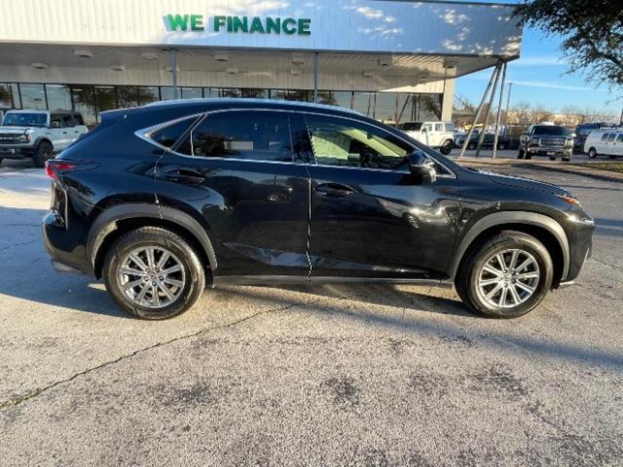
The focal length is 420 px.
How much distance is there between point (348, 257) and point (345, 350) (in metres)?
0.78

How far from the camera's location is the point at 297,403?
99.6 inches

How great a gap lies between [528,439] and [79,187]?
358 cm

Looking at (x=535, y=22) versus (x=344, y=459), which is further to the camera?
(x=535, y=22)

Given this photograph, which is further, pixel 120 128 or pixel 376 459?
pixel 120 128

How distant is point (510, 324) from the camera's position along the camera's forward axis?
361 centimetres

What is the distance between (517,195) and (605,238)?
4218mm

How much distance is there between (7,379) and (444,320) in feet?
10.7

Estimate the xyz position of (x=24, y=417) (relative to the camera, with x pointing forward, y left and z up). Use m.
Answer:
(2.36, 1.63, -1.05)

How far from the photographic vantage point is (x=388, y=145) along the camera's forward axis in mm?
3574

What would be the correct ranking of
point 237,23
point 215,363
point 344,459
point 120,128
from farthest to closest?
point 237,23 → point 120,128 → point 215,363 → point 344,459

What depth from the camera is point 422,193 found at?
11.2ft

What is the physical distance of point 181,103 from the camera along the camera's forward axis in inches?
141

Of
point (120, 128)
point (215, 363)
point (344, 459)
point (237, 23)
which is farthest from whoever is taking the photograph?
point (237, 23)

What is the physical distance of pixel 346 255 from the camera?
3.50 m

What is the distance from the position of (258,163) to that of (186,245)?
90 cm

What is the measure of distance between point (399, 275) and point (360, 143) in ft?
3.89

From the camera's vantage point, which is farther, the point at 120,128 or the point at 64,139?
the point at 64,139

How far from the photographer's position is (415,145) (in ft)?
11.7

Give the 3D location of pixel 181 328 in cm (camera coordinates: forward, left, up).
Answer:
(341, 107, -78)

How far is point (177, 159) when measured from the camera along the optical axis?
3.37 m

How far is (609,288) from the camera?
14.6ft

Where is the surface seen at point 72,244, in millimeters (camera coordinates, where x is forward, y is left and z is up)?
(3430, 1967, -94)
